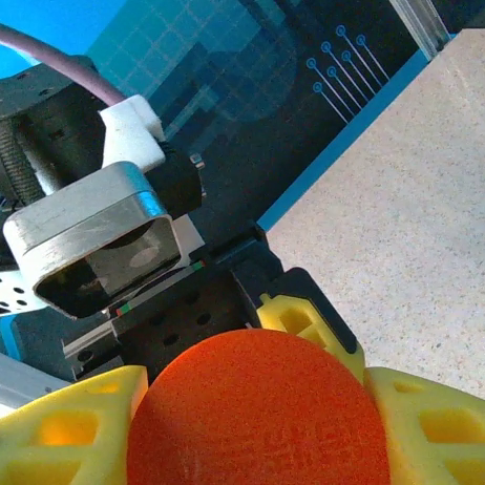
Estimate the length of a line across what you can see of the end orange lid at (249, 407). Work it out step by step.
Real span ≈ 4.4 cm
Edges: (139, 407), (375, 407)
Apparent span = 375 - 139 = 236 px
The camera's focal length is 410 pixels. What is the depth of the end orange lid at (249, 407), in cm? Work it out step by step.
Depth = focal length * real span / apparent span = 410 * 4.4 / 236 = 7.6 cm
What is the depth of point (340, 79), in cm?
74.7
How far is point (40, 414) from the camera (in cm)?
7.0
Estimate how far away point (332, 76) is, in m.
0.74
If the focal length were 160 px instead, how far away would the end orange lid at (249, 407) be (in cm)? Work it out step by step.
Depth = focal length * real span / apparent span = 160 * 4.4 / 236 = 3.0 cm
